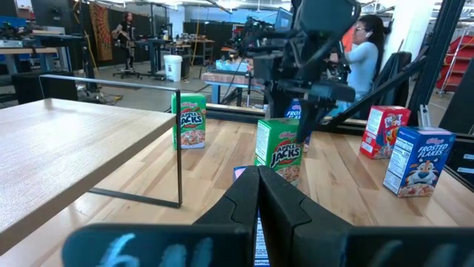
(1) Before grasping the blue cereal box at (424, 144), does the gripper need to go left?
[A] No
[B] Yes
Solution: A
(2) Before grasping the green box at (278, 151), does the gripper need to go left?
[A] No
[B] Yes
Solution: A
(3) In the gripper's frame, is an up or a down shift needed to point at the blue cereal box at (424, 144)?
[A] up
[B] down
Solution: B
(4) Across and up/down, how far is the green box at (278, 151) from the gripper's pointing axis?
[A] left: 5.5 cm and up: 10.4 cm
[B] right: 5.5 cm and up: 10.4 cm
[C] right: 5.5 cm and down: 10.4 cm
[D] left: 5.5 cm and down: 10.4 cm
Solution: C
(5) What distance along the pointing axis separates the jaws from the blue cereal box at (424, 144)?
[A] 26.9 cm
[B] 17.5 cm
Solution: A
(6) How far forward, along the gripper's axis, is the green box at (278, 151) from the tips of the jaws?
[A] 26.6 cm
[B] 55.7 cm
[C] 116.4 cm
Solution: A
